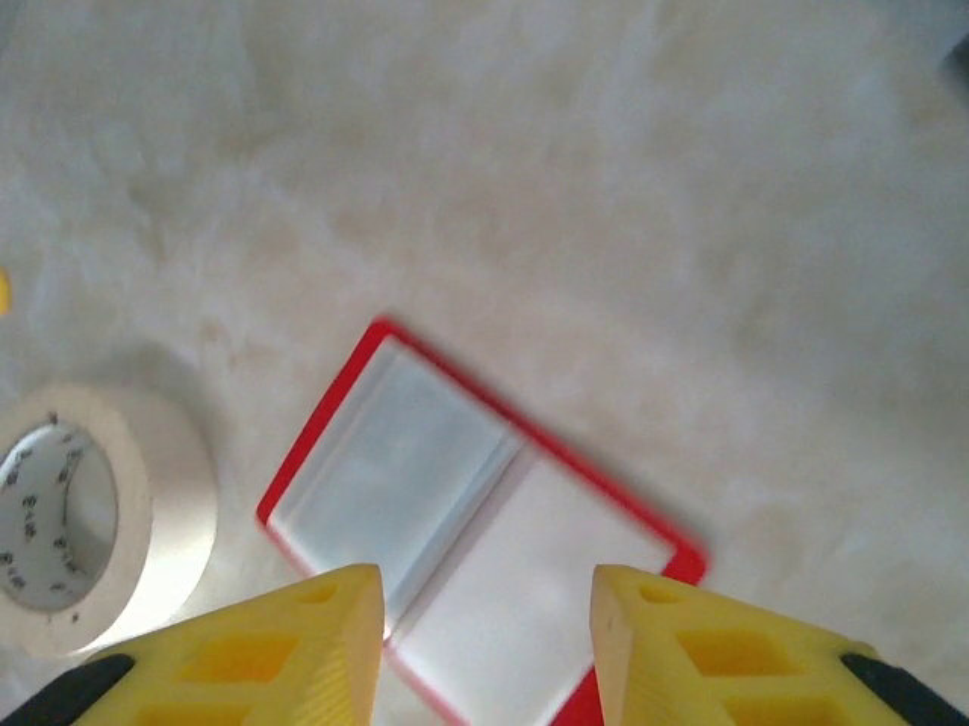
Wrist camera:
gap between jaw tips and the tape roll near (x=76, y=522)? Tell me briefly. About 28.6 centimeters.
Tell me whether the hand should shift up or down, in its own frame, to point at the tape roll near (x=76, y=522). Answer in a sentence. It's down in the gripper's frame.
